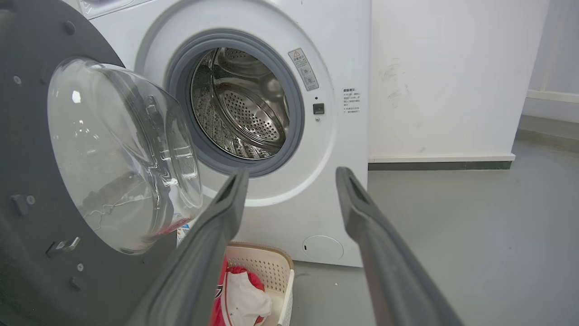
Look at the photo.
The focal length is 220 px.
nearer of point (81, 45) and point (478, 14): point (81, 45)
further back: point (529, 74) or point (171, 50): point (529, 74)
point (191, 37) distance to camera: 45.7 cm
